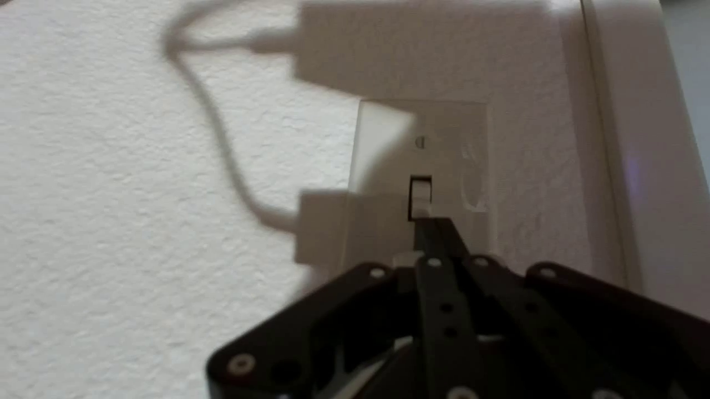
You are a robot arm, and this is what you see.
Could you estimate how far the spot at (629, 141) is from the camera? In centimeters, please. 18.9 cm
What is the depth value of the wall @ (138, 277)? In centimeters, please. 18.9 cm
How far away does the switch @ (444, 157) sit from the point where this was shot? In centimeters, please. 19.7 cm
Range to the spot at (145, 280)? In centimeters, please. 18.8 cm
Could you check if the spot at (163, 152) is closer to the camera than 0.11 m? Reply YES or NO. NO
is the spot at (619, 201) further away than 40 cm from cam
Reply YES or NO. NO
